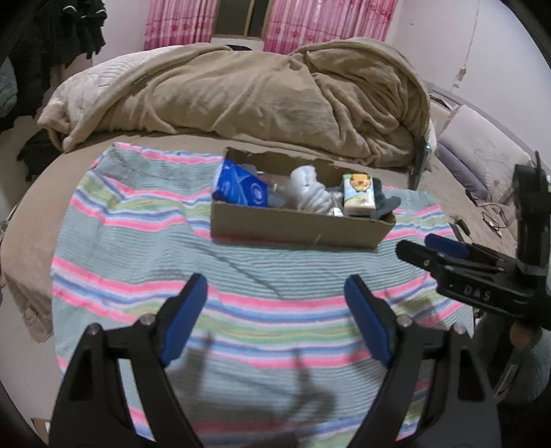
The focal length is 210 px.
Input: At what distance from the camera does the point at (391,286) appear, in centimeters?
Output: The distance from the camera to the point at (391,286) is 27.6 centimeters.
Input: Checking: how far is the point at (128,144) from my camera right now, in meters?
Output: The distance from the camera to the point at (128,144) is 0.304 meters.
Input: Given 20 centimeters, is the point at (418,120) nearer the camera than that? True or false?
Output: false
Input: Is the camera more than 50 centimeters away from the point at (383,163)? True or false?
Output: true
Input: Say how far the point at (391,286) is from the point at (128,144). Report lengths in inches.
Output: A straight line from the point at (391,286) to the point at (128,144) would be 20.1 inches long.
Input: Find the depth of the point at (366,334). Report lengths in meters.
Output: The point at (366,334) has a depth from the camera of 0.080 meters.
